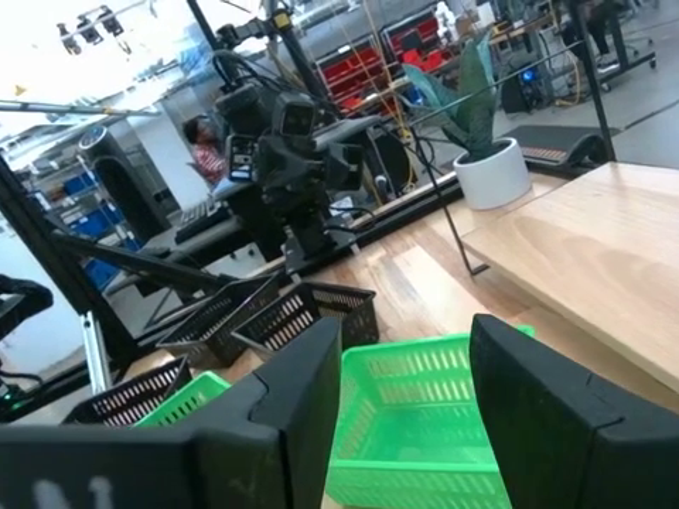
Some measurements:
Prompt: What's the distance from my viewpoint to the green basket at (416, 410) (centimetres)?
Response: approx. 35.3 centimetres

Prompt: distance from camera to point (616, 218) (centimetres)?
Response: approx. 38.1 centimetres

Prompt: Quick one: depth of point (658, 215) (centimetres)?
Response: approx. 35.5 centimetres

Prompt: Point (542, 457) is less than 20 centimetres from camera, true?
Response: yes

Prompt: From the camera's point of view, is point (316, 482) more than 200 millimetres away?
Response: no

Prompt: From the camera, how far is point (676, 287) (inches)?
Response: approx. 10.8 inches

